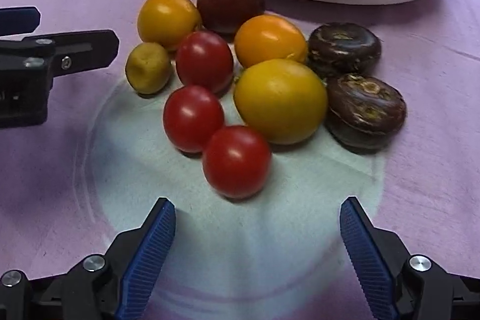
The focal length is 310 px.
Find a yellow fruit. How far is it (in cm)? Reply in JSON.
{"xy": [280, 98], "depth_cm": 12.3}
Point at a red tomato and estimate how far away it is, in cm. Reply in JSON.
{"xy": [236, 159], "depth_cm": 11.3}
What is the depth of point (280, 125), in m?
0.126
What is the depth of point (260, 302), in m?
0.106
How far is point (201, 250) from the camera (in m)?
0.117
